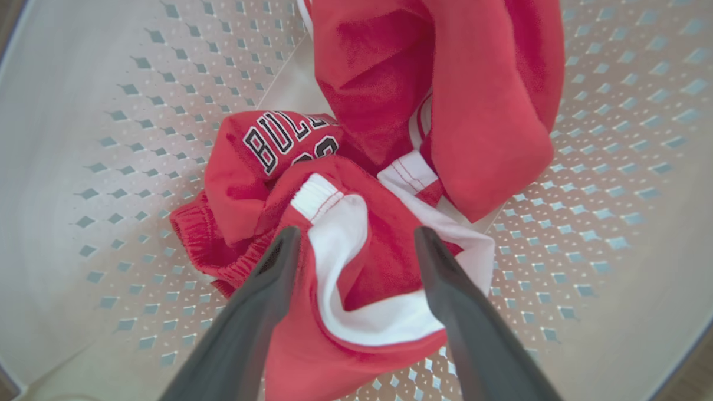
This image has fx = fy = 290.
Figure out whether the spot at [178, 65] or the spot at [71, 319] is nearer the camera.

the spot at [71, 319]

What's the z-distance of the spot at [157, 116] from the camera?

6.0 inches

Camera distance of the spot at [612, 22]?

5.5 inches

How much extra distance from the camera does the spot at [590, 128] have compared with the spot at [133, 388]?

1.7 inches

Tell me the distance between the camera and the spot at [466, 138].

4.6 inches

